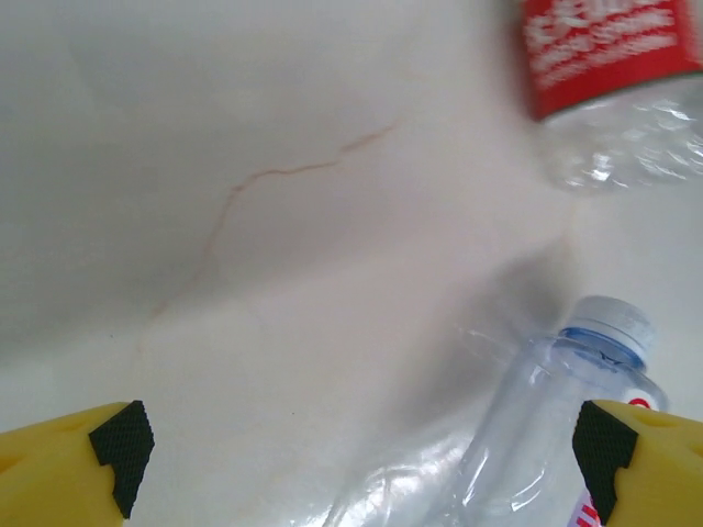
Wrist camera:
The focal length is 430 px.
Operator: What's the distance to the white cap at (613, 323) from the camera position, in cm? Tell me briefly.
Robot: From the viewpoint of this photo, the white cap at (613, 323) is 17.5 cm away.
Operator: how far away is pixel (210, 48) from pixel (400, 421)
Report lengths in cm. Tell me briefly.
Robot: Straight-line distance, pixel (400, 421) to pixel (210, 48): 15.7 cm.
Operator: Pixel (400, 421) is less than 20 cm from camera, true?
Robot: Yep.
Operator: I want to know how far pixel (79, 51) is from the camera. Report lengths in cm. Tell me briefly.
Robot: Seen from the camera, pixel (79, 51) lies at a depth of 13.6 cm.
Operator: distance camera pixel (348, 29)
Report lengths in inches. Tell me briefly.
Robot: Measured from the camera, pixel (348, 29) is 6.8 in away.
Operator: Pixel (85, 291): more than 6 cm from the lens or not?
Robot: Yep.
